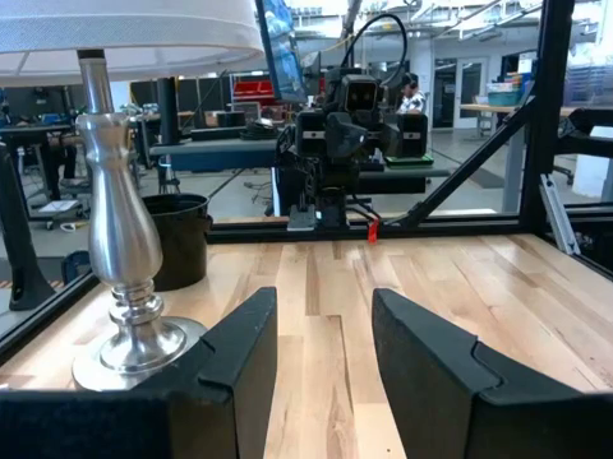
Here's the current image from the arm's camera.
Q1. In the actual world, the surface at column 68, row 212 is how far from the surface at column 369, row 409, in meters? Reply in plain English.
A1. From the surface at column 68, row 212 to the surface at column 369, row 409 it is 4.421 m.

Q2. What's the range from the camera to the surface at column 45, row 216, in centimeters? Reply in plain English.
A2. Seen from the camera, the surface at column 45, row 216 lies at a depth of 388.9 cm.

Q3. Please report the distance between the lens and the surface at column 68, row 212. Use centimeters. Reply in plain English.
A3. Along the camera's viewing axis, the surface at column 68, row 212 is 401.2 cm out.

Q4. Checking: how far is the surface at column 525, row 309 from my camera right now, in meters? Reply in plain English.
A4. Seen from the camera, the surface at column 525, row 309 lies at a depth of 0.502 m.

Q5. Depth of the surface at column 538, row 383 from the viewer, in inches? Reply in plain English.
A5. Along the camera's viewing axis, the surface at column 538, row 383 is 2.4 in out.

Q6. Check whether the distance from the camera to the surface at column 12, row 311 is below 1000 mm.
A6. No.

